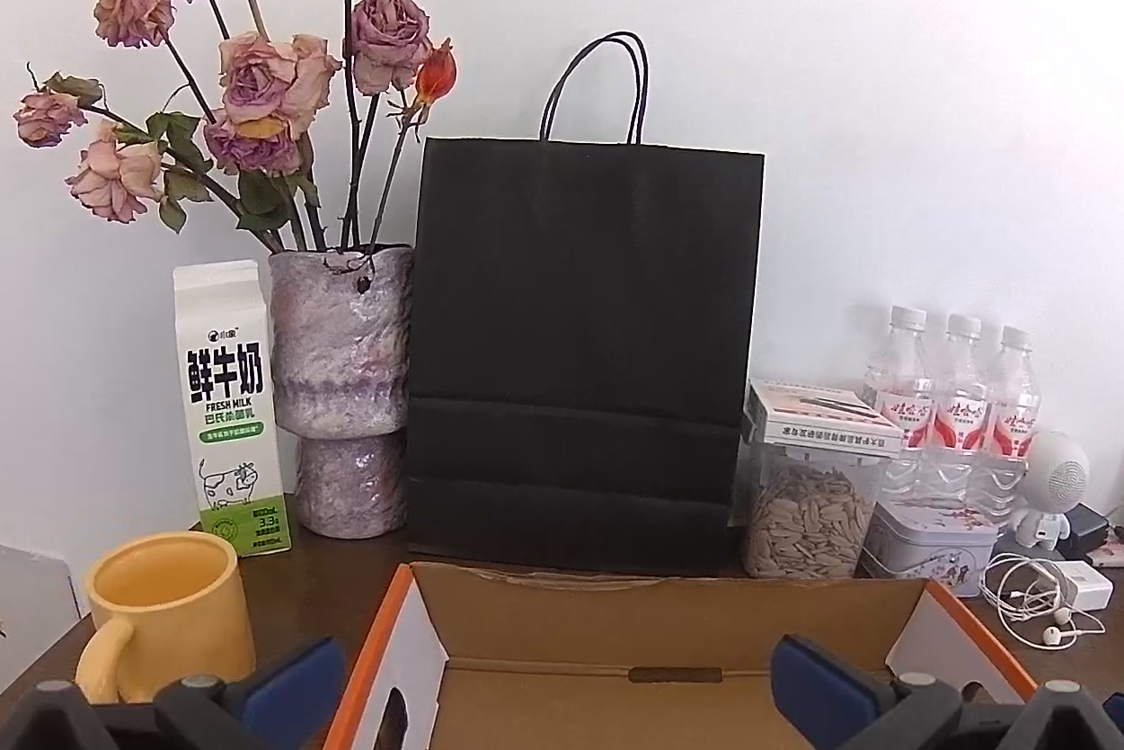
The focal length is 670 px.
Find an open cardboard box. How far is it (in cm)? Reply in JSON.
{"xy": [652, 611], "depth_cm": 38.1}
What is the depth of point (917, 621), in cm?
37.8
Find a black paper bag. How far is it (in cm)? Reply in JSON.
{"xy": [581, 350], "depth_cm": 48.4}
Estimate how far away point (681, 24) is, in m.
0.486
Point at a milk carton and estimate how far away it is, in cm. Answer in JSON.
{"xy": [231, 406], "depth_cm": 46.3}
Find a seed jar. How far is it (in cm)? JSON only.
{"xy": [810, 504], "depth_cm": 49.7}
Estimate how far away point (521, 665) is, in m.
0.394
